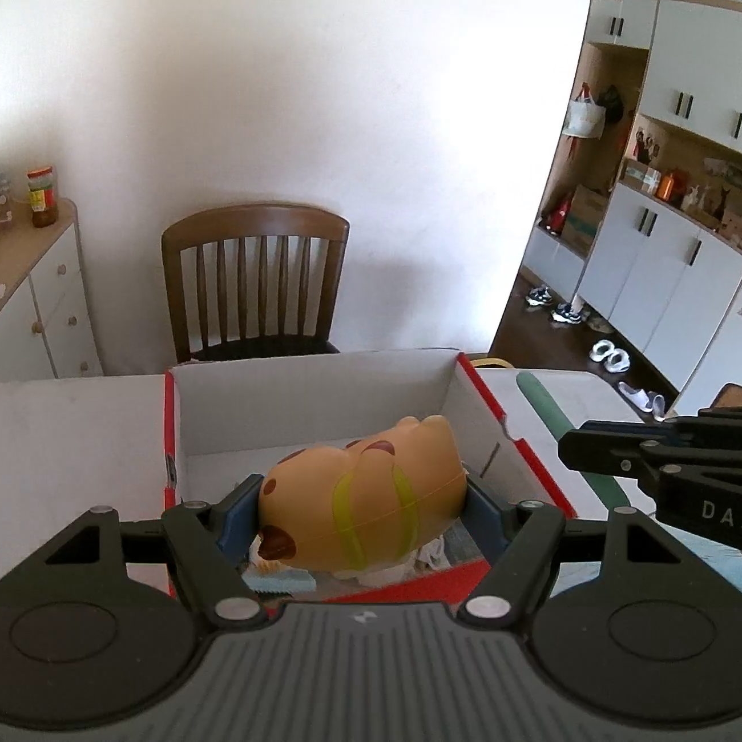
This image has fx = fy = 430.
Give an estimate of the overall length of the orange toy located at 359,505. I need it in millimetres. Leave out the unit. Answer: 65
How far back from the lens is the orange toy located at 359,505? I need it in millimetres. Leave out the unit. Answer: 118
